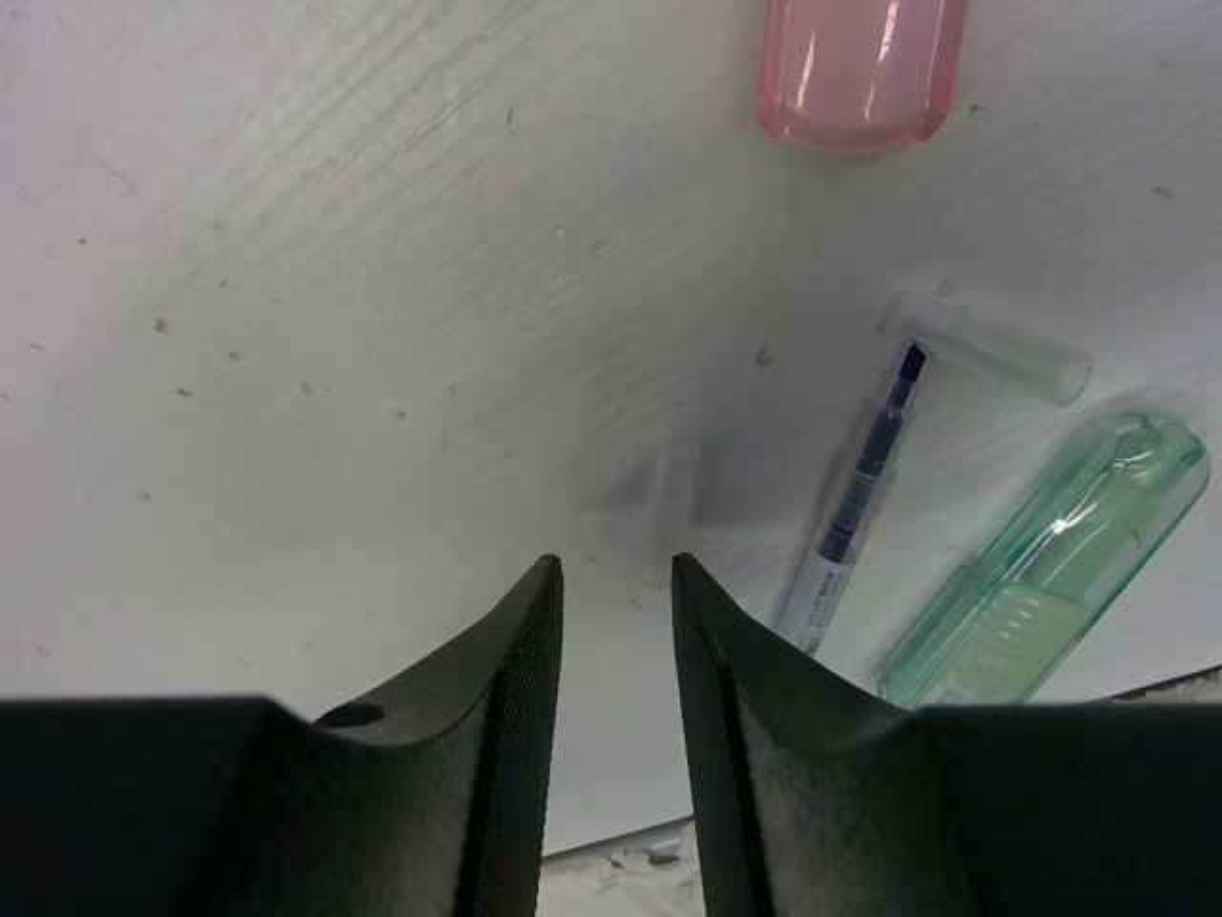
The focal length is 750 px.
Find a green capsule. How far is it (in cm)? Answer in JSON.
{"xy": [1047, 564], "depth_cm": 14.1}
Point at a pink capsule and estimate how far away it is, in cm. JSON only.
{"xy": [860, 69], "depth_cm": 10.0}
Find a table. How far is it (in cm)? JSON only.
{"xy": [287, 287], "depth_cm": 14.5}
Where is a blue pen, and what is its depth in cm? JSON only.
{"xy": [860, 507], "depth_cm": 14.7}
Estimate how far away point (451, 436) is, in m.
0.16
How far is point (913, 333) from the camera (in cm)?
13.0
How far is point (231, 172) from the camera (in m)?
0.13
